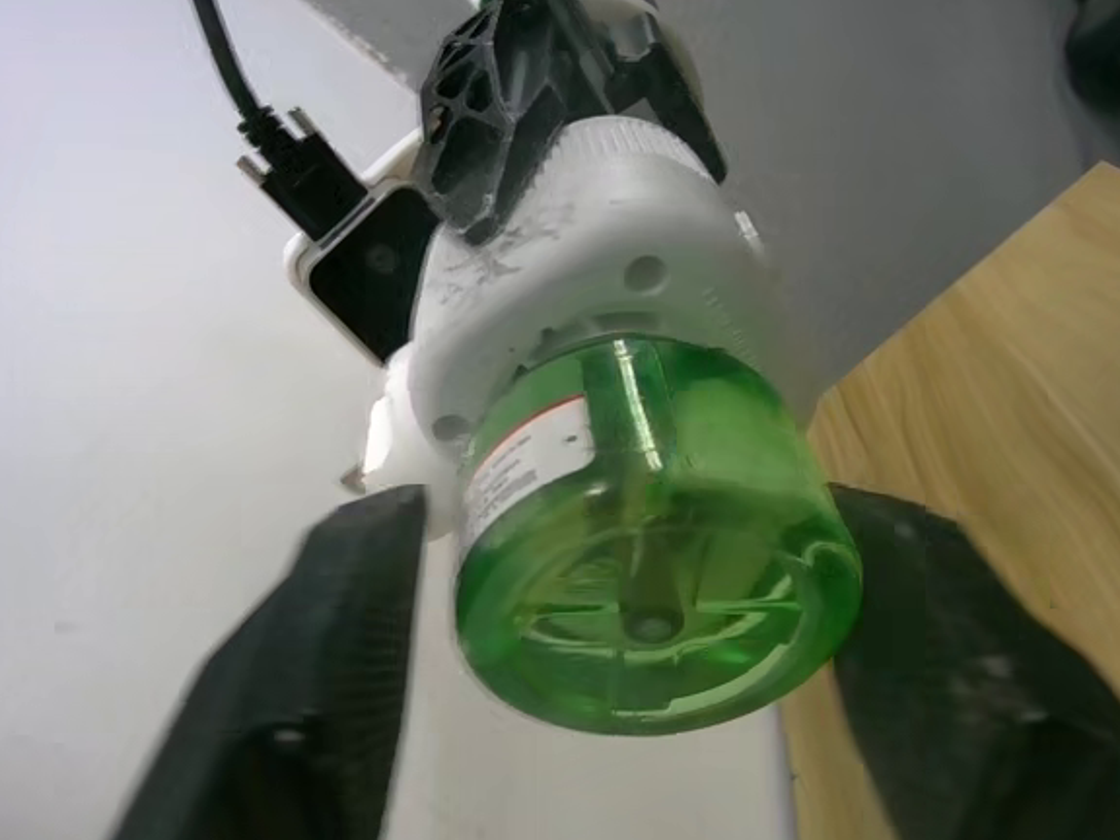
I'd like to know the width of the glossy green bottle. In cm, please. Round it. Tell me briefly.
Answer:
About 4 cm, judging by the image.
